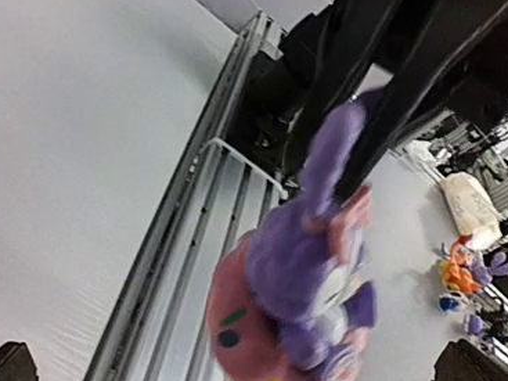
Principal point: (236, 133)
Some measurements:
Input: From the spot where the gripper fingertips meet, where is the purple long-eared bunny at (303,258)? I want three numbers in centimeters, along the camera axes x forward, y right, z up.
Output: (1.2, 1.6, 2.4)
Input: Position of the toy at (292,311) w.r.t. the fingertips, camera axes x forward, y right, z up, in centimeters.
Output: (1.4, 1.4, 1.1)
